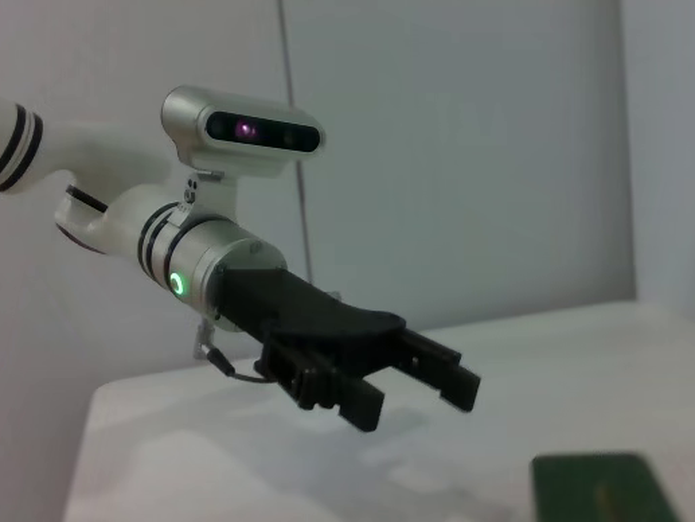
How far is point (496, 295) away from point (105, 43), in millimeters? about 492 millimeters
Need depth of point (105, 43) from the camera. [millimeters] about 757 millimeters
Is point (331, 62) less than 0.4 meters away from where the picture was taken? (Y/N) N
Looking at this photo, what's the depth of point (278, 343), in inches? about 15.3 inches
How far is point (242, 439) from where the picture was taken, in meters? about 0.657 meters
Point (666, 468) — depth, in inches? about 21.1 inches
